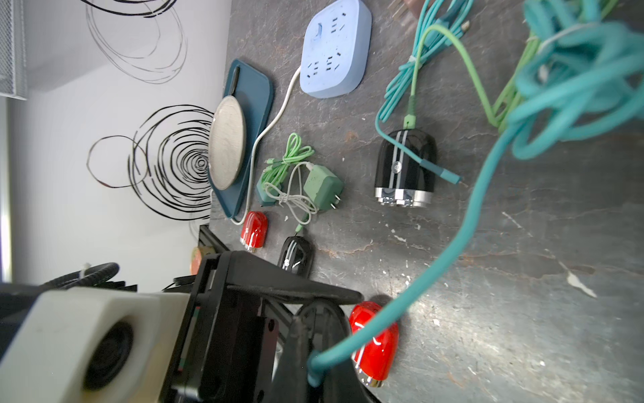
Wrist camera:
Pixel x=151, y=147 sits 598 millimeters from the camera.
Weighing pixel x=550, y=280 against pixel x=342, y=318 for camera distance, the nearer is pixel x=342, y=318.
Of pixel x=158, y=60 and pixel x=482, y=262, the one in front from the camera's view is pixel x=482, y=262.
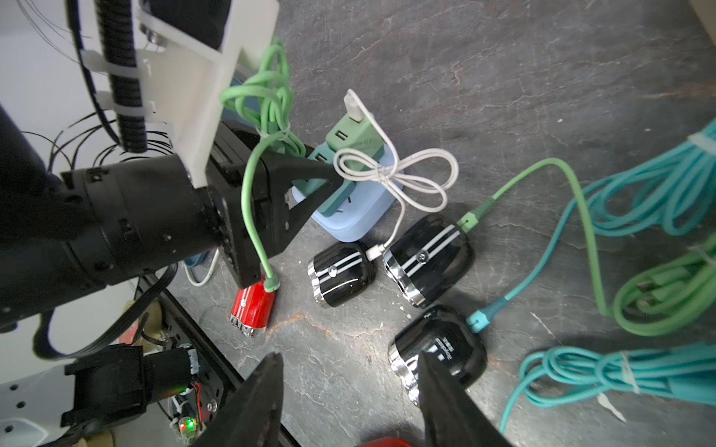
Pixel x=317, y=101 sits 345 millimeters from the camera.
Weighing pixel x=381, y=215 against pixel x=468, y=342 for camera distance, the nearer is pixel x=468, y=342.
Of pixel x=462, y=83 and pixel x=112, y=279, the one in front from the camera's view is pixel x=112, y=279.
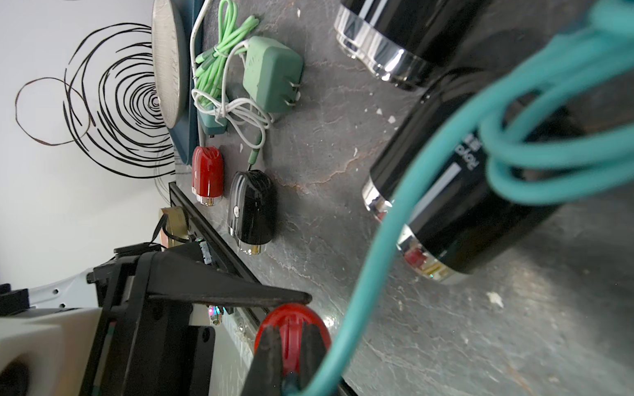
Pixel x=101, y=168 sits 562 millimeters from the camera.
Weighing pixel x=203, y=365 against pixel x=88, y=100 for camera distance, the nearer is pixel x=203, y=365.
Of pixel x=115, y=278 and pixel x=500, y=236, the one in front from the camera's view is pixel x=500, y=236.
